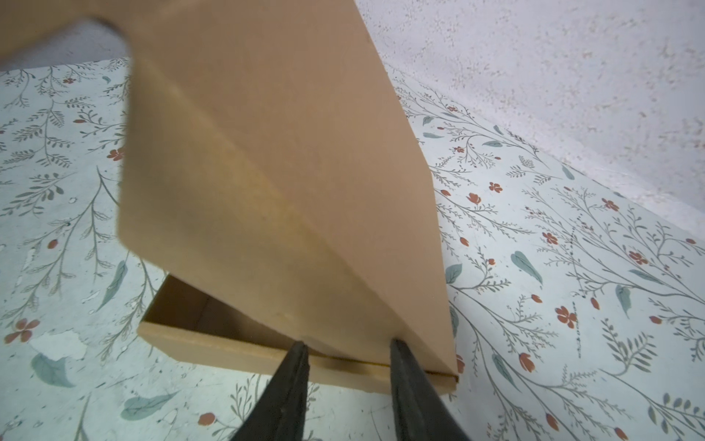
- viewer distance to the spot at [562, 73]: 34.9 centimetres
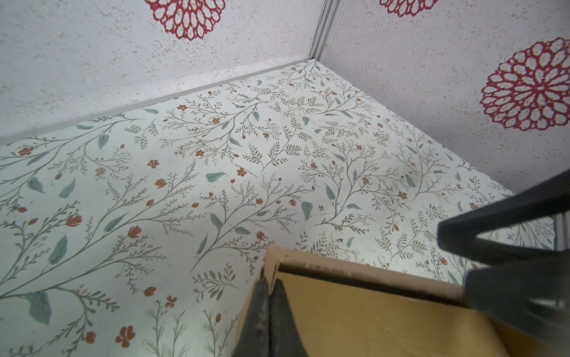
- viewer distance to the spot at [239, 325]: 21.0 centimetres
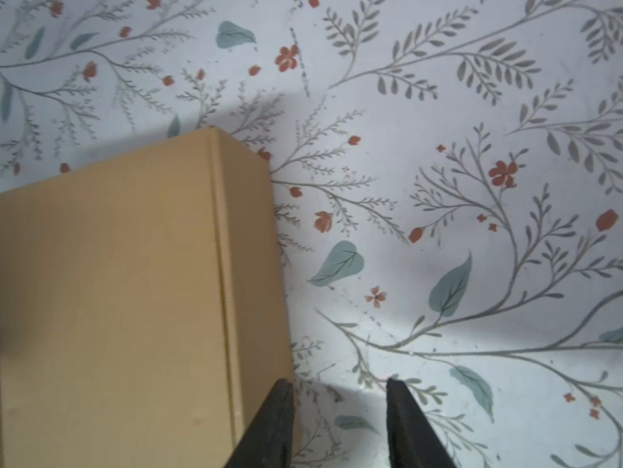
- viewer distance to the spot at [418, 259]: 15.0 centimetres
